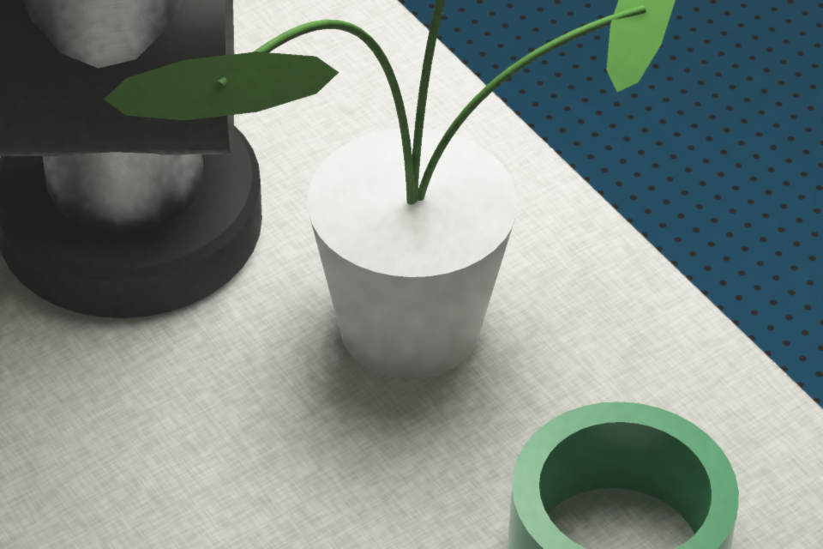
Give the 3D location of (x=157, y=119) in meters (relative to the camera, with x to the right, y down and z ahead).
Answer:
(-0.117, -0.071, 1.140)

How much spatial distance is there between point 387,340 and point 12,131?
0.200 metres

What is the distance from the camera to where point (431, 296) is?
3.725 feet

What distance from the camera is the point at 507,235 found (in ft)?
3.747

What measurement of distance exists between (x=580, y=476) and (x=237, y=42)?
0.356 m

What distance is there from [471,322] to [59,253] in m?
0.204

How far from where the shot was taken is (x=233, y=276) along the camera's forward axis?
1234 mm

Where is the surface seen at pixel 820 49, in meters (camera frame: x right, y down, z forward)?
(0.406, -0.223, 2.456)

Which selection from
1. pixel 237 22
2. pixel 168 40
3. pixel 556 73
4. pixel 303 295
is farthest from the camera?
pixel 556 73

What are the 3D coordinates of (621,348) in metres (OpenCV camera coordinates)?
(0.102, 0.036, 1.210)

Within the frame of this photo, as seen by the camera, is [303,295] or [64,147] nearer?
[64,147]

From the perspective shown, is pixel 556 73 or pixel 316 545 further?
pixel 556 73

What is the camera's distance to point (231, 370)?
3.928ft

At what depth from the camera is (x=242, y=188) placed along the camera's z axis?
1233 mm

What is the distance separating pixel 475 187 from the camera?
1.160 meters

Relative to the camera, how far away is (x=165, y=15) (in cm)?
111.6

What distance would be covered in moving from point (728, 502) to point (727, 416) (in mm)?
102

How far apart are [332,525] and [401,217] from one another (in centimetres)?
14.5

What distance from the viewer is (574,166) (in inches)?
92.03

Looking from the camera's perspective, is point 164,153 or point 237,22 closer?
point 164,153

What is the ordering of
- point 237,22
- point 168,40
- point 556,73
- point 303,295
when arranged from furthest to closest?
point 556,73 → point 237,22 → point 303,295 → point 168,40

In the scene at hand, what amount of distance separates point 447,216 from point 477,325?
0.216ft

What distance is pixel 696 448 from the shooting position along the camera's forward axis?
1107 mm
